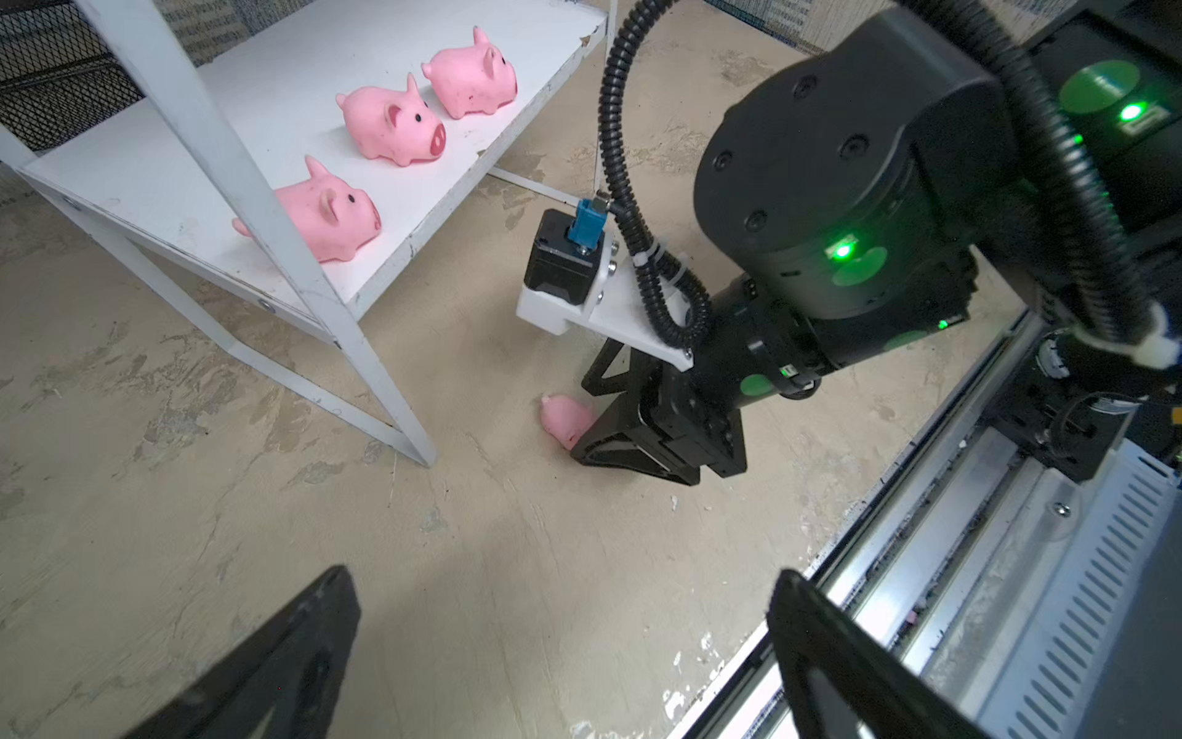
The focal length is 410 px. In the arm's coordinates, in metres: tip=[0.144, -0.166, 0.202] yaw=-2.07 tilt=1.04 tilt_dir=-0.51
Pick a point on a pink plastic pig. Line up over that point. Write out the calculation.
Pink plastic pig: pixel (474, 78)
Spot straight below the gripper: (558, 627)
Error right in the image ~ -0.046 m
Error up in the image ~ 0.223 m
Image right, in the arm's axes = (cos(yaw), sin(yaw)) = (cos(-2.07), sin(-2.07)) = (-0.479, -0.878)
Image up, in the arm's axes = (-sin(yaw), cos(yaw)) = (0.878, -0.479)
Move = error right * image right + error up * image up = -0.046 * (-0.479, -0.878) + 0.223 * (0.878, -0.479) = (0.218, -0.066) m
New position = tip + move = (0.144, -0.166) + (0.218, -0.066) = (0.362, -0.232) m
Length of the move = sqrt(0.218**2 + (-0.066)**2) = 0.228 m
Lined up to begin with (within 0.02 m)? 0.228 >= 0.02, so no
